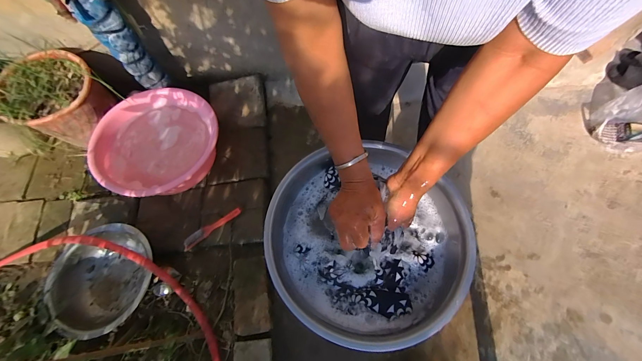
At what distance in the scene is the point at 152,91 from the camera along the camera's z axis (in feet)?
3.52

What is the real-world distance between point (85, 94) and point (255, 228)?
752 millimetres

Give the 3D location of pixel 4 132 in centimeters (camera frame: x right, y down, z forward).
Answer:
(-109.0, -16.4, 94.1)

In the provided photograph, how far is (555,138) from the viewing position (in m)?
1.14

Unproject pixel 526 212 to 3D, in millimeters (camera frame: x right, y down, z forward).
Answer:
(769, 121, 1023)

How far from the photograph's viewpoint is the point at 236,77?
123.1 cm

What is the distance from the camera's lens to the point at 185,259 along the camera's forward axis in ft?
3.21

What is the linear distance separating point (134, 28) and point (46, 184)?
0.72 meters

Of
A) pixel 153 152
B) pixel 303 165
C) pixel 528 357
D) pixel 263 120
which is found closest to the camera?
pixel 303 165

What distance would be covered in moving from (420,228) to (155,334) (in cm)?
88.4

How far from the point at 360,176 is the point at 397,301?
0.23 m

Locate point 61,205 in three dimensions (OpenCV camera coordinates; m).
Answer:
(-1.000, 0.096, 1.052)

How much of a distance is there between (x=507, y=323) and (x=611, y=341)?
302 mm

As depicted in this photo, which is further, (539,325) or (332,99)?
(539,325)

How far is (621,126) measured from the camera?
107.0 centimetres

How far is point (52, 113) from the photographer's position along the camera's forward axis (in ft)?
2.94

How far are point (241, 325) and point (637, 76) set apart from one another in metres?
1.83

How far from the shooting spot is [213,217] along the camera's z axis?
40.29 inches

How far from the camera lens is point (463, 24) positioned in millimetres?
253

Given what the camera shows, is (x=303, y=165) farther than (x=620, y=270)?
No

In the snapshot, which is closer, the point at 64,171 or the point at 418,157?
the point at 418,157

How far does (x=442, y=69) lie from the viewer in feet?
1.89

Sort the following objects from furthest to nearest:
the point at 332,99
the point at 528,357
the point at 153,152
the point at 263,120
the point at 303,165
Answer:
the point at 263,120, the point at 153,152, the point at 528,357, the point at 303,165, the point at 332,99
